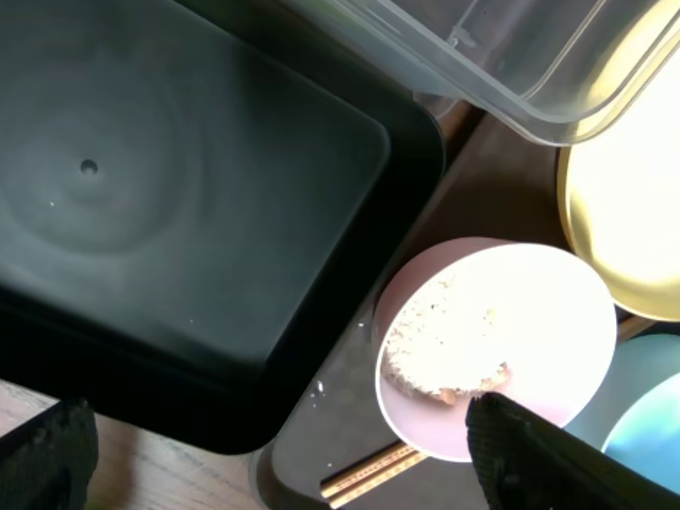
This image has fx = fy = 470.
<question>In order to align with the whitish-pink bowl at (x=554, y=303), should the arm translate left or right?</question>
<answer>Right.</answer>
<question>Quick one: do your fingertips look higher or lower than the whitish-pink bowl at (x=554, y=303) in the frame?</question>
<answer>Lower.</answer>
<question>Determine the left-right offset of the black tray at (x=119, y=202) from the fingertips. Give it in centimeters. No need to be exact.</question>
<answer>8 cm left.</answer>
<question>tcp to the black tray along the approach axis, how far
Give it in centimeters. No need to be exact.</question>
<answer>14 cm.</answer>
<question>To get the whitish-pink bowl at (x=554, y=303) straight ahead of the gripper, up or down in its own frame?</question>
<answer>Down.</answer>
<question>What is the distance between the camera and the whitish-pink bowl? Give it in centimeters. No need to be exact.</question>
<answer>24 cm.</answer>
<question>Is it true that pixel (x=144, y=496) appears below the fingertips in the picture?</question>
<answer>Yes.</answer>
